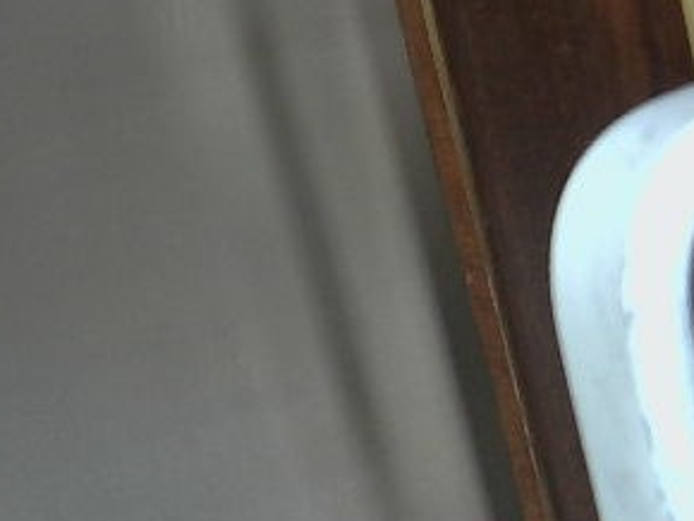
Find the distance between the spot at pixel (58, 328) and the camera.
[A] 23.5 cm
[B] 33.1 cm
[A] 23.5 cm
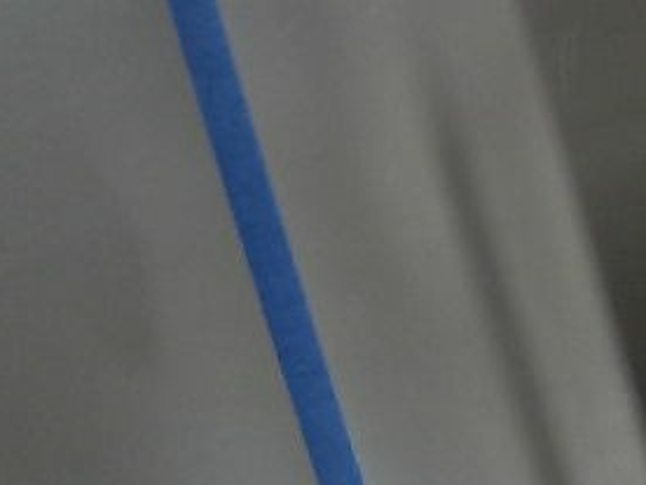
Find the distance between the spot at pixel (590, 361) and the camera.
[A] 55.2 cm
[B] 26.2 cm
[B] 26.2 cm
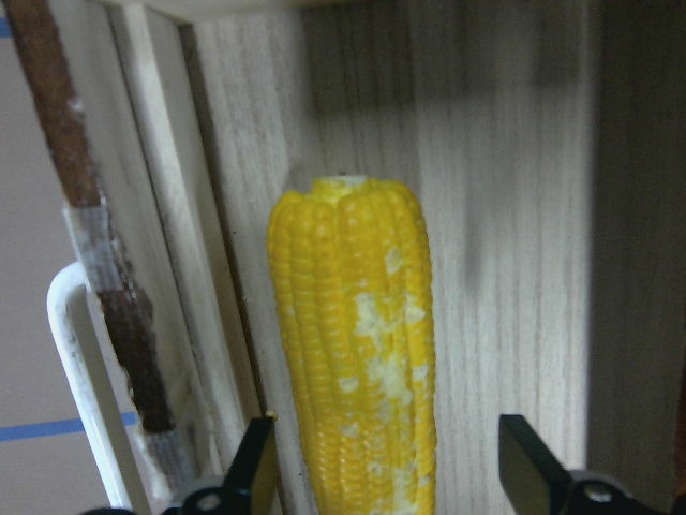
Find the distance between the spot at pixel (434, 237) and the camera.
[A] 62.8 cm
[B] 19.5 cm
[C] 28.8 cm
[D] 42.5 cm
[B] 19.5 cm
